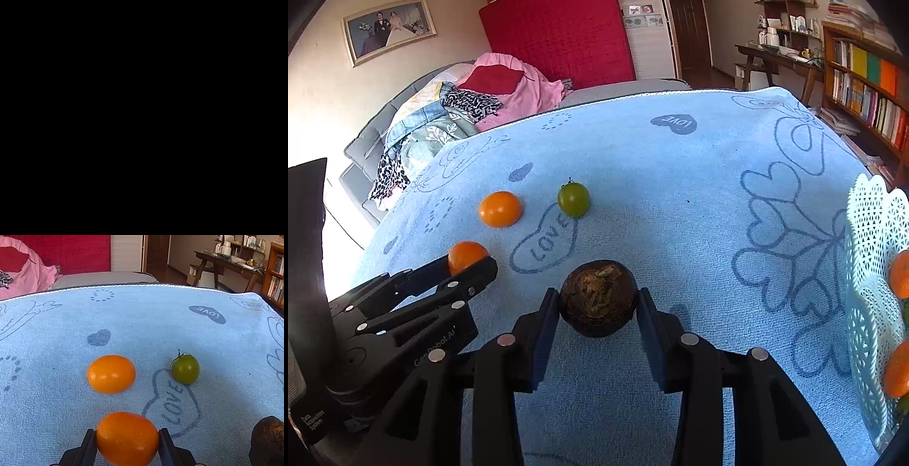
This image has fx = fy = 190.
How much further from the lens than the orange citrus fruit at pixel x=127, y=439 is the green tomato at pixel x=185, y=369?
8.4 cm
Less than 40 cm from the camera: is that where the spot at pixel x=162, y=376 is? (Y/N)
Y
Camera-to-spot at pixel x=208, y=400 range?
17.8 cm
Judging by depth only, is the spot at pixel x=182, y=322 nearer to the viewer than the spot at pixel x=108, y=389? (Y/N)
N
